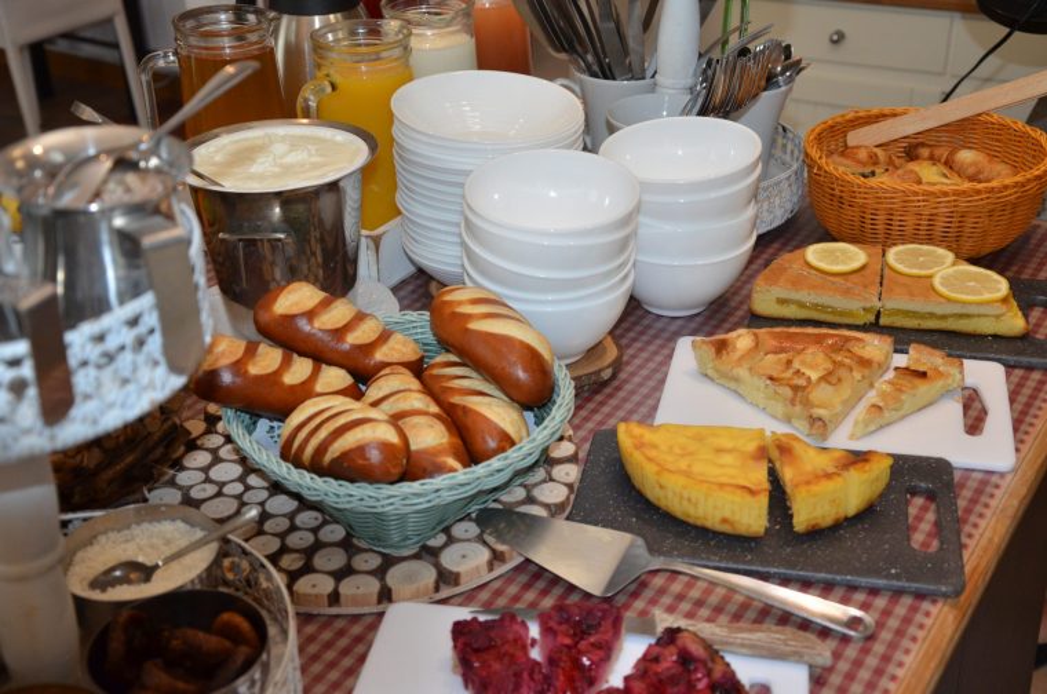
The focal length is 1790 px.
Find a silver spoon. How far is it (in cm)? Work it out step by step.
Position in the image: (101, 163)
Edge pixels: (51, 198), (255, 61)
Size in the image = √((255 - 51)² + (198 - 61)²) = 246 px
Real size ≈ 13.5 cm
Depth = focal length × real size / size in the image = 1790 × 13.5 / 246 = 98.2 cm
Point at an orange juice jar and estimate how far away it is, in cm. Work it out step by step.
Position in the image: (361, 97)
Edge pixels: (353, 19), (378, 226)
Size in the image = √((378 - 353)² + (226 - 19)²) = 209 px
Real size ≈ 20.2 cm
Depth = focal length × real size / size in the image = 1790 × 20.2 / 209 = 173.0 cm
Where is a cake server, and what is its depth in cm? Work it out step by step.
Position in the image: (634, 558)
Edge pixels: (477, 522), (874, 624)
Size in the image = √((874 - 477)² + (624 - 522)²) = 410 px
Real size ≈ 30.8 cm
Depth = focal length × real size / size in the image = 1790 × 30.8 / 410 = 134.5 cm
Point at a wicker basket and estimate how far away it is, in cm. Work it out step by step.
Position in the image: (407, 500)
Edge pixels: (269, 475), (558, 437)
Size in the image = √((558 - 269)² + (475 - 437)²) = 291 px
Real size ≈ 21.5 cm
Depth = focal length × real size / size in the image = 1790 × 21.5 / 291 = 132.3 cm
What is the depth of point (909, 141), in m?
1.931
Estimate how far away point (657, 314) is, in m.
1.716
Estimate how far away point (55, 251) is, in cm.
97.3
